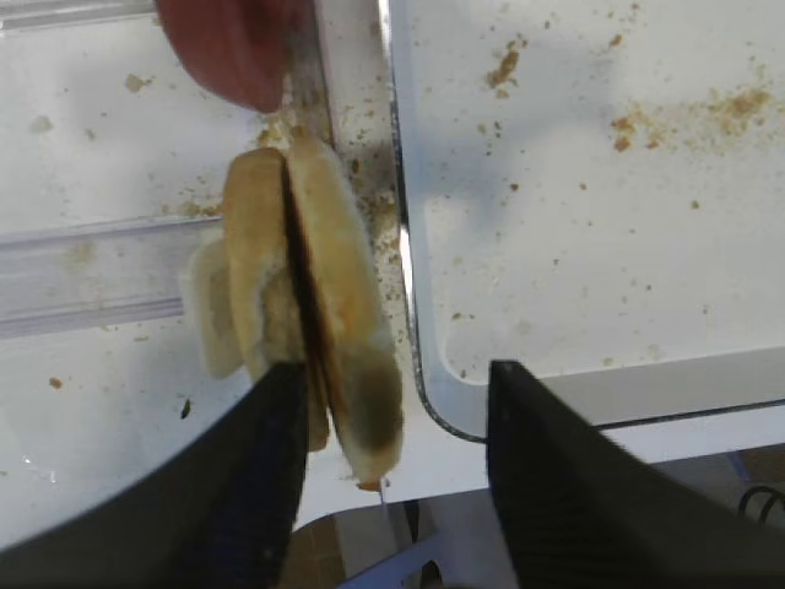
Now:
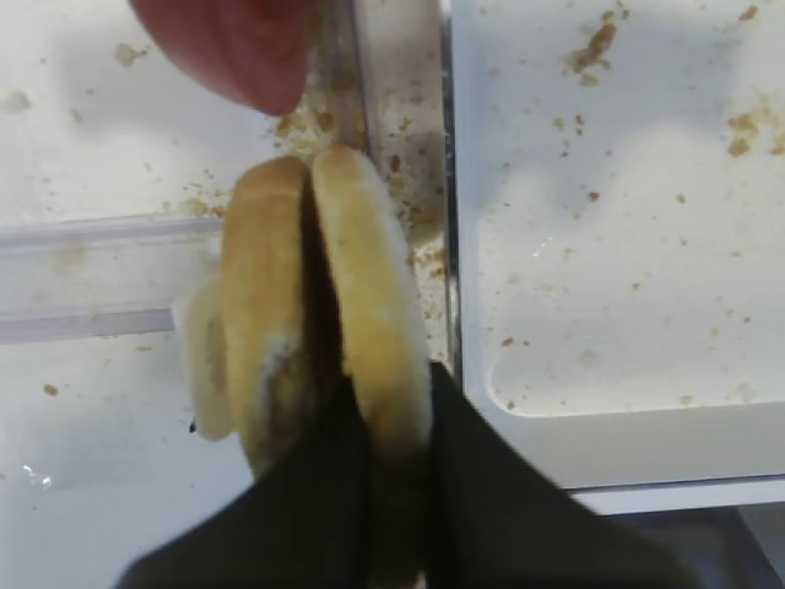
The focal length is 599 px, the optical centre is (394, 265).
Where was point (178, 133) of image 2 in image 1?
[176, 146]
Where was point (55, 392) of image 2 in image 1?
[60, 384]
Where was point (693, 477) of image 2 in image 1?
[617, 421]
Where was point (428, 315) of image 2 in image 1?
[389, 297]
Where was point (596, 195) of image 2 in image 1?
[516, 186]
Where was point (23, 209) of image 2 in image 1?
[41, 215]
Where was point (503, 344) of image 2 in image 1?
[453, 318]
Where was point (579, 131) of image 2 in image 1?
[498, 135]
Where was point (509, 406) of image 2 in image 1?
[462, 375]
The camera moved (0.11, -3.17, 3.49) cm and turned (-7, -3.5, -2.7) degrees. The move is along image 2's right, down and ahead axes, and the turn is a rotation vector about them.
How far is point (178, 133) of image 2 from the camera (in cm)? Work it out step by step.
In image 1: (176, 146)
Lens distortion: small
Corrected for the turn = (176, 146) rotated by (7, 3.5, 2.7) degrees = (218, 61)
Shift in y = 61 − 133 = -72 px
Pixels from centre = 61 − 265 = -204 px
Depth = (focal length × move down − pixels from centre × move ahead) ÷ shift = (599 × (-3.17) − (-204) × 3.49) ÷ (-72) = (-1898.83 − (-711.96)) ÷ (-72) = -1186.87 ÷ (-72) = 16.5 cm
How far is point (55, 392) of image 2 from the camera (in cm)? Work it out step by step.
In image 1: (60, 384)
Lens distortion: small
Corrected for the turn = (60, 384) rotated by (7, 3.5, 2.7) degrees = (108, 293)
Shift in y = 293 − 392 = -99 px
Pixels from centre = 293 − 265 = 28 px
Depth = (focal length × move down − pixels from centre × move ahead) ÷ shift = (599 × (-3.17) − 28 × 3.49) ÷ (-99) = (-1898.83 − 97.72) ÷ (-99) = -1996.55 ÷ (-99) = 20.2 cm
